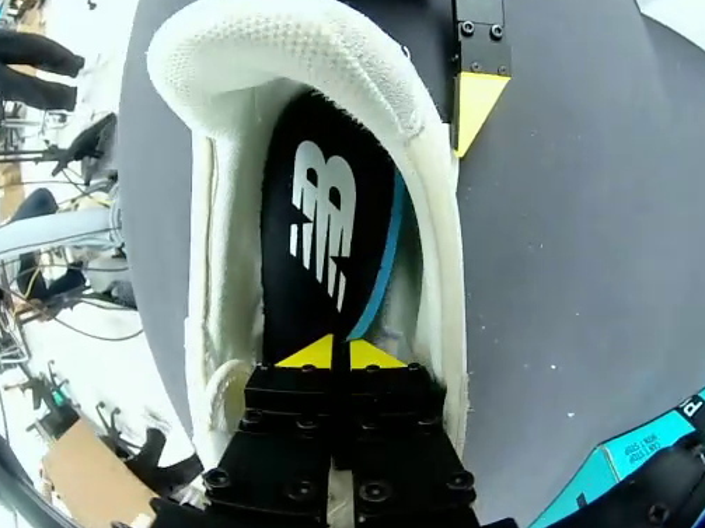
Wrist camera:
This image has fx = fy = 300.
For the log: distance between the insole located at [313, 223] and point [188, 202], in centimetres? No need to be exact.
roughly 10 centimetres
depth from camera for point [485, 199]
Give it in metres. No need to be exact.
roughly 0.14 metres
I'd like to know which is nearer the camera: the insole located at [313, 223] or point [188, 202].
the insole located at [313, 223]
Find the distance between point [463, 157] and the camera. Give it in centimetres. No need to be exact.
roughly 13 centimetres
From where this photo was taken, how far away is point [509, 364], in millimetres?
roughly 156 millimetres
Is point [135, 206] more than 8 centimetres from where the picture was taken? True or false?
true
